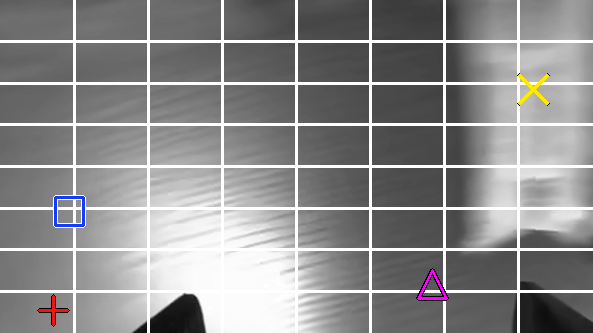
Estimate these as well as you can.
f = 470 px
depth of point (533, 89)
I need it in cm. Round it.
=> 17 centimeters
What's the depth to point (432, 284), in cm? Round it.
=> 22 centimeters
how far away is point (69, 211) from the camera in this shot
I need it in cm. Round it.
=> 20 centimeters
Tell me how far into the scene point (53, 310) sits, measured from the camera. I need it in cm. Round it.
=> 21 centimeters
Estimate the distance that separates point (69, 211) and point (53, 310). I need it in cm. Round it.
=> 5 centimeters
